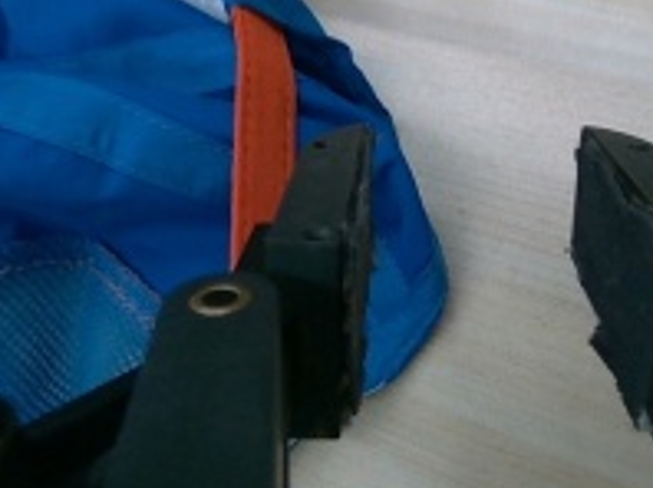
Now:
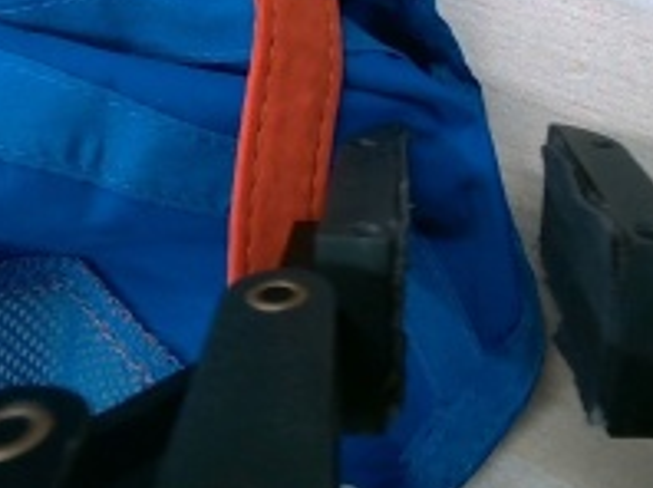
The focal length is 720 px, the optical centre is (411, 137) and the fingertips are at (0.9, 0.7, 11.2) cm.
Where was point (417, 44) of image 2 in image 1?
[341, 87]
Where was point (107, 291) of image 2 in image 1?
[120, 263]
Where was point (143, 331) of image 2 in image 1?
[149, 290]
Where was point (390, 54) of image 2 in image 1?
[326, 89]
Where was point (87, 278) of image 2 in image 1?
[104, 255]
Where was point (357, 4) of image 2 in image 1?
[299, 58]
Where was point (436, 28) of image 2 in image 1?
[354, 75]
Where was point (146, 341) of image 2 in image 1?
[152, 297]
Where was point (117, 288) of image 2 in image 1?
[128, 261]
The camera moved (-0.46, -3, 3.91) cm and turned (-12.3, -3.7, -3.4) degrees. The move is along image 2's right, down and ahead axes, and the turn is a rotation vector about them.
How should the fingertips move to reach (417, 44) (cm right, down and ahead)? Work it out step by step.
Match in image 1: (341, 87)
Lens distortion: small
With the camera's turn undone = (341, 87) rotated by (12.3, 3.7, 3.4) degrees = (394, -75)
Parallax in y = -75 − 44 = -119 px
Pixels from centre = -75 − 137 = -212 px
Depth = (focal length × move down − pixels from centre × move ahead) ÷ parallax = (720 × (-3) − (-212) × 3.91) ÷ (-119) = (-2160 − (-828.92)) ÷ (-119) = -1331.08 ÷ (-119) = 11.2 cm
Right of the camera = (x − centre x) × depth ÷ focal length = (417 − 411) × 11.2 ÷ 720 = 0.1 cm
Down from the camera = (y − centre y) × depth ÷ focal length = (44 − 137) × 11.2 ÷ 720 = -1.4 cm
Offset = (right, down, depth) − fingertips = (0.1, -1.4, 11.2) − (0.9, 0.7, 11.2) = (-0.8, -2.1, 0.0) cm
Is that point where the fingertips would close? no
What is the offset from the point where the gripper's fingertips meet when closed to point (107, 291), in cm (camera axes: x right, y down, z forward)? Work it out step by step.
Match in image 1: (120, 263)
Lens distortion: small
With the camera's turn undone = (120, 263) rotated by (12.3, 3.7, 3.4) degrees = (174, 91)
Parallax in y = 91 − 291 = -200 px
Pixels from centre = 91 − 137 = -46 px
Depth = (focal length × move down − pixels from centre × move ahead) ÷ parallax = (720 × (-3) − (-46) × 3.91) ÷ (-200) = (-2160 − (-179.86)) ÷ (-200) = -1980.14 ÷ (-200) = 9.9 cm
Right of the camera = (x − centre x) × depth ÷ focal length = (107 − 411) × 9.9 ÷ 720 = -4.2 cm
Down from the camera = (y − centre y) × depth ÷ focal length = (291 − 137) × 9.9 ÷ 720 = 2.1 cm
Offset = (right, down, depth) − fingertips = (-4.2, 2.1, 9.9) − (0.9, 0.7, 11.2) = (-5.1, 1.4, -1.3) cm
Is that point where the fingertips would close? no
